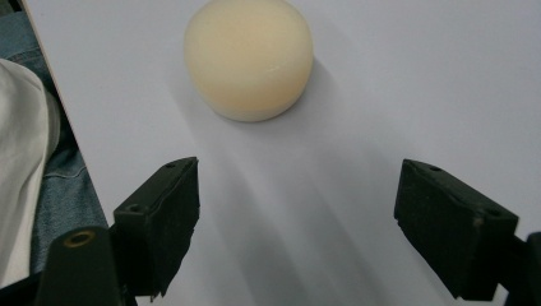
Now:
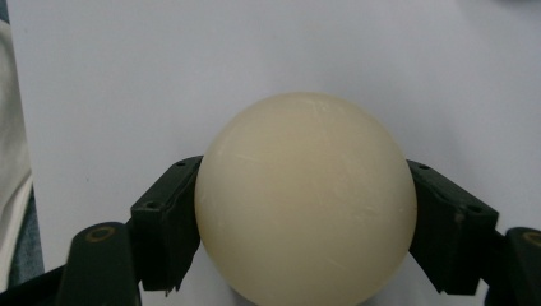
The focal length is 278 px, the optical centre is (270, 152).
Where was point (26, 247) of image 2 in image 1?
[44, 217]
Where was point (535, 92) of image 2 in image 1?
out of view
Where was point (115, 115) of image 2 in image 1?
[114, 50]
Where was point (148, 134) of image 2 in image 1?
[141, 55]
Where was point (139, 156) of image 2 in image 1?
[137, 69]
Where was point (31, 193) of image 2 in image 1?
[43, 174]
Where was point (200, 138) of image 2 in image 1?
[179, 50]
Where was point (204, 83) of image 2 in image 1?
[175, 20]
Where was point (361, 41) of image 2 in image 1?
out of view
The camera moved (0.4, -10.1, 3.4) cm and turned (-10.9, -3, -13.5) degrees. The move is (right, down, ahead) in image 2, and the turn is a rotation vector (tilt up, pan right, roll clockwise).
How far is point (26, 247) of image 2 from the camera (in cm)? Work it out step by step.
In image 1: (44, 217)
Lens distortion: small
Corrected for the turn = (44, 217) rotated by (10.9, 3, 13.5) degrees = (66, 112)
Parallax in y = 112 − 247 = -135 px
Pixels from centre = 112 − 152 = -40 px
Depth = (focal length × move down − pixels from centre × move ahead) / parallax = (278 × (-10.1) − (-40) × 3.4) / (-135) = (-2807.8 − (-136)) / (-135) = -2671.8 / (-135) = 19.8 cm
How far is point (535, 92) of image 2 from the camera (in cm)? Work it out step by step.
In image 1: out of view, so can't triangulate
Estimated depth ≈ 13.4 cm
